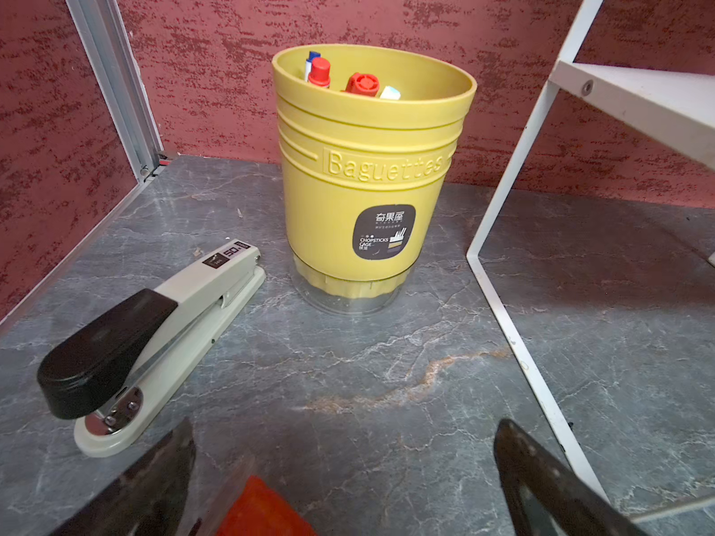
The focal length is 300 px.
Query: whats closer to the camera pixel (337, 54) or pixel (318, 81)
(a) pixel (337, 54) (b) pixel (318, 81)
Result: (b) pixel (318, 81)
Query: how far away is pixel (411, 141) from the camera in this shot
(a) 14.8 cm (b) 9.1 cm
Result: (a) 14.8 cm
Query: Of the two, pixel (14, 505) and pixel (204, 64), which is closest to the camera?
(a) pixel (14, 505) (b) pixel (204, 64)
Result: (a) pixel (14, 505)
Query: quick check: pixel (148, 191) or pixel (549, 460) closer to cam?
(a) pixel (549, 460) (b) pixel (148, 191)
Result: (a) pixel (549, 460)
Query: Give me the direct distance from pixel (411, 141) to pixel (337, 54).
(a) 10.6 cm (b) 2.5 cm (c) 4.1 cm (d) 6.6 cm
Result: (a) 10.6 cm
